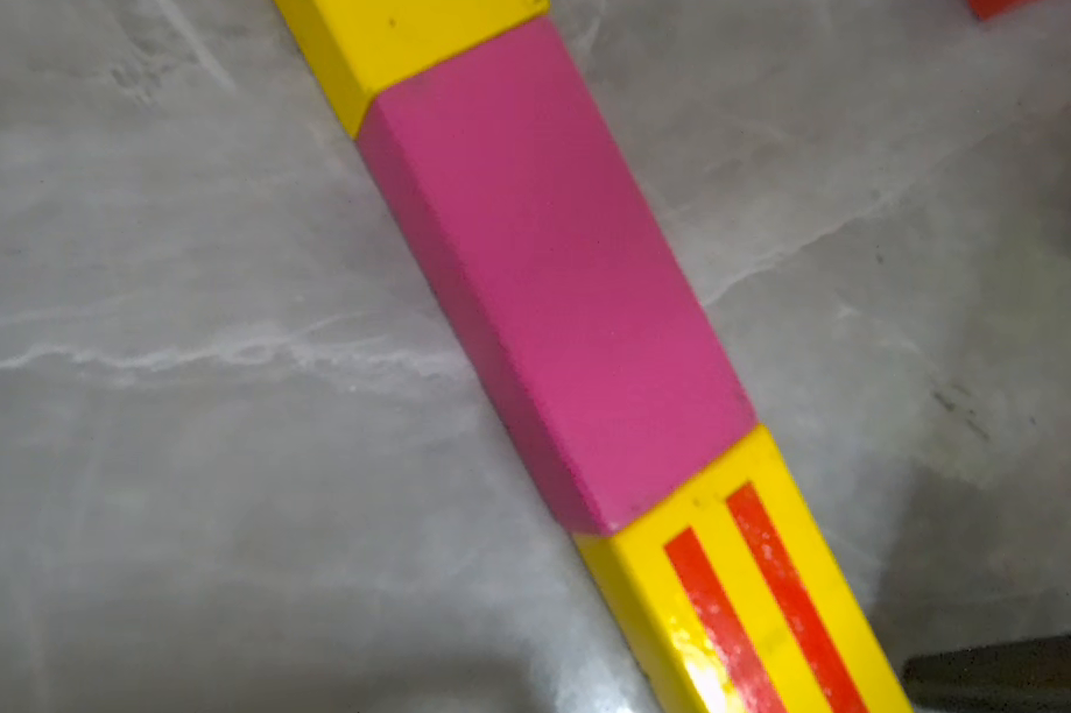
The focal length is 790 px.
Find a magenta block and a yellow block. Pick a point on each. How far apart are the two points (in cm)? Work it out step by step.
Magenta block: pixel (490, 150), depth ≈ 10.2 cm
Yellow block: pixel (723, 583), depth ≈ 10.4 cm
Gap in the image plane ≈ 6.2 cm
Depth gap = 10.4 - 10.2 = 0.2 cm
Straight-line distance = √(gap in the image plane² + depth gap²) = √(6.2² + 0.2²) = 6.2 cm
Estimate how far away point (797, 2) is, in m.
0.138
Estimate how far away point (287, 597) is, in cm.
10.2
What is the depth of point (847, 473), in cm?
12.9
